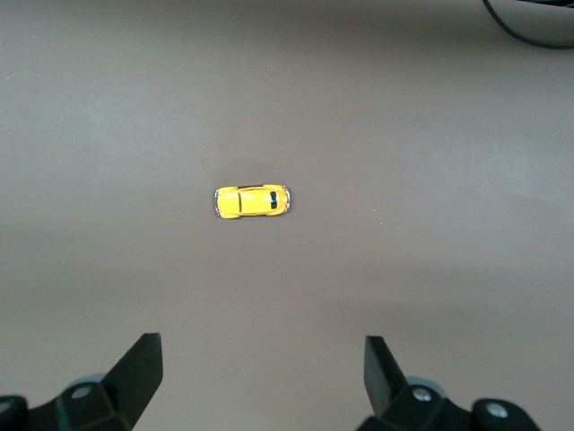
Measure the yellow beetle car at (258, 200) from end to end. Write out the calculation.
Actual size ~ 11.2 cm
Opposite edges: (214, 203), (288, 198)
Apparent size = sqrt((288 - 214)**2 + (203 - 198)**2) = 74 px
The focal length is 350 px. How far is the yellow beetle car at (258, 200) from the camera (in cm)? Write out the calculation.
Distance from the camera = focal length * actual size / apparent size = 350 * 11.2 / 74 = 53.0 cm
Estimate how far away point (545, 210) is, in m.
0.54
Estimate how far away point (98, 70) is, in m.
0.52
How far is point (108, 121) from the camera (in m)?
0.53
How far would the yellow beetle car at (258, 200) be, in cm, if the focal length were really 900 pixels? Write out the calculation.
Distance from the camera = focal length * actual size / apparent size = 900 * 11.2 / 74 = 136.2 cm
